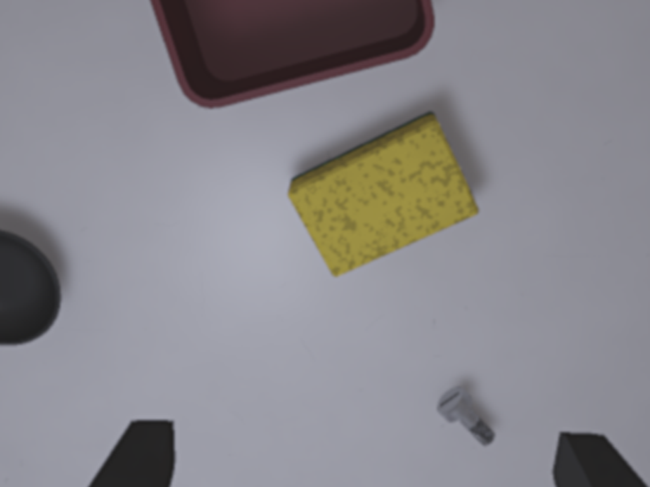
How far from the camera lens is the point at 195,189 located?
0.44m

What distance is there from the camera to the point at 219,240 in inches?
17.95

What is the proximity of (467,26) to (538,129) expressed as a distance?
0.07m

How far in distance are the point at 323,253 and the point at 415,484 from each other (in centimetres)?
20.0

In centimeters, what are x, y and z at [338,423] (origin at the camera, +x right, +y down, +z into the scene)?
(0.9, 12.3, 50.7)

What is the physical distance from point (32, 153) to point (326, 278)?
0.20m

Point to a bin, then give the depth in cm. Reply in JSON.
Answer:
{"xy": [283, 4], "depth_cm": 39.6}

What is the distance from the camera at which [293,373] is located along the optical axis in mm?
492

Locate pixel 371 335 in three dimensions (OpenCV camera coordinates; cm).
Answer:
(3.0, 5.9, 47.8)

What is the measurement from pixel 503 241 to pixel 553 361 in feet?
0.30

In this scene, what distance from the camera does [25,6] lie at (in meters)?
0.40

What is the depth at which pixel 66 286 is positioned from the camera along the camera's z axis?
473mm

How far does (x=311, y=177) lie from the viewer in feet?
1.37

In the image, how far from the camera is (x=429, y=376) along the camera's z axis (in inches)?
19.26

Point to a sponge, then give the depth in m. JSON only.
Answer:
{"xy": [382, 194], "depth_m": 0.413}

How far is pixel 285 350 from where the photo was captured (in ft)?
1.59
